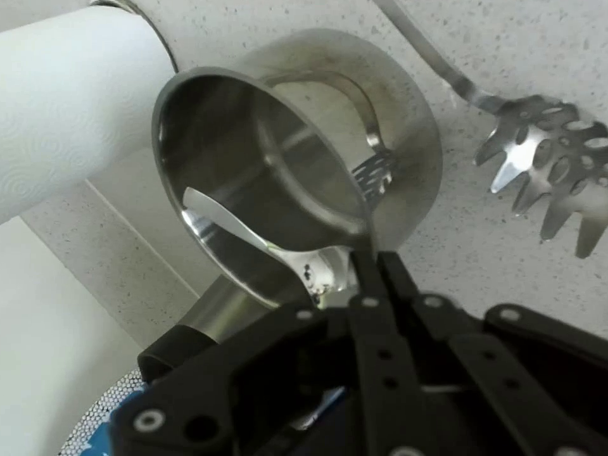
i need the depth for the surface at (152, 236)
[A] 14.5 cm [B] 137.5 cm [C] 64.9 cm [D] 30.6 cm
C
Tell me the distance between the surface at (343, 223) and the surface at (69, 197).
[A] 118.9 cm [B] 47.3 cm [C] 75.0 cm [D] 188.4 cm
B
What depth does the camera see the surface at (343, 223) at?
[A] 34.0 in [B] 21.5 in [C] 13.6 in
C
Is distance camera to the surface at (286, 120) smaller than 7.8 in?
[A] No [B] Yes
A
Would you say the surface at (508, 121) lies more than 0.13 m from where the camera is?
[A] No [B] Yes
B
